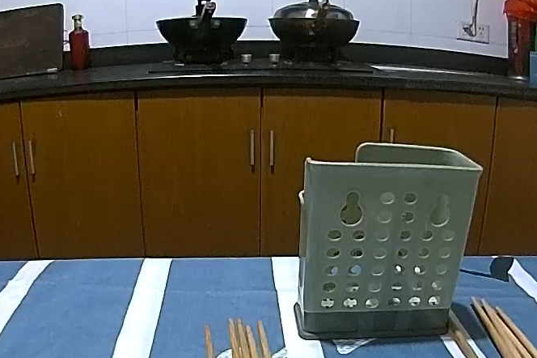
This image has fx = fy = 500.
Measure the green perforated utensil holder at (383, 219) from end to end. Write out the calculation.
Real size ≈ 15.5 cm
Opposite edges: (385, 336), (392, 144)
Size in pixels = √((392 − 385)² + (336 − 144)²) = 192 px
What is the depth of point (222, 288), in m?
0.467
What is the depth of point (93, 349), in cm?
37.3
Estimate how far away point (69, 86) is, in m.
1.426
